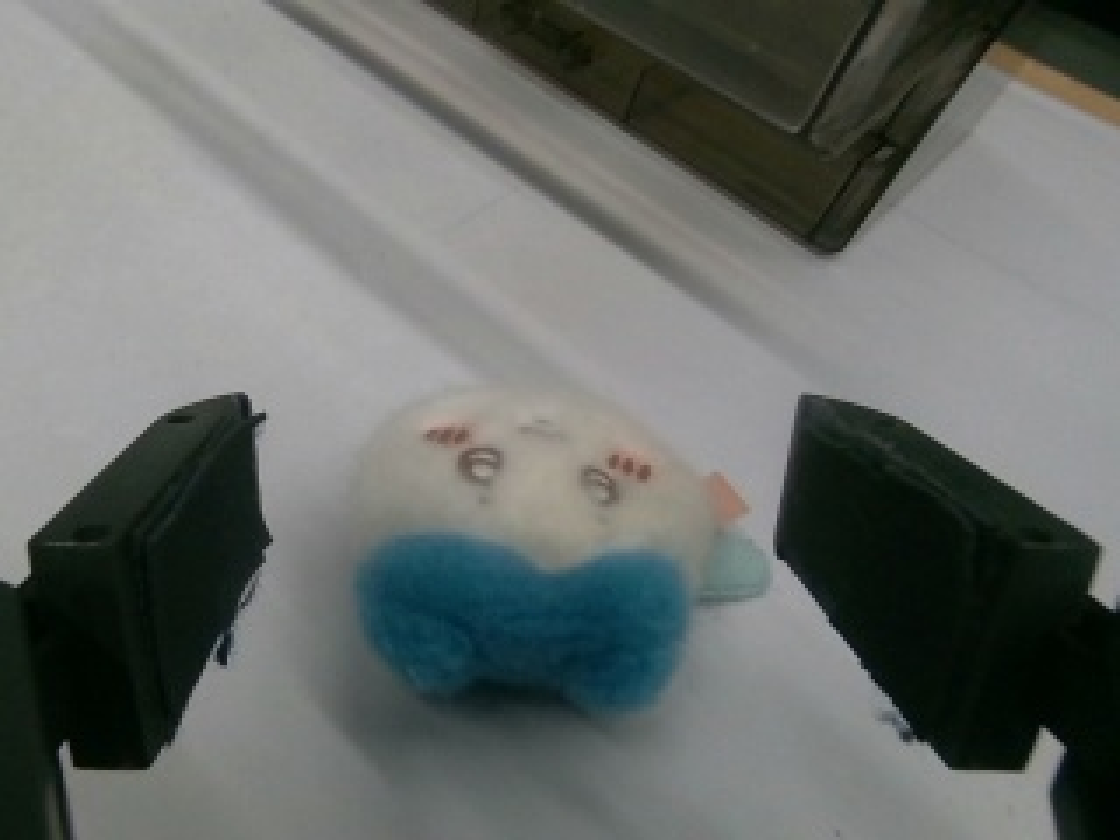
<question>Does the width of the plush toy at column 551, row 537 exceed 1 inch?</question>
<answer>yes</answer>
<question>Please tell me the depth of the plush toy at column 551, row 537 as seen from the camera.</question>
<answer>~12.0 centimetres</answer>
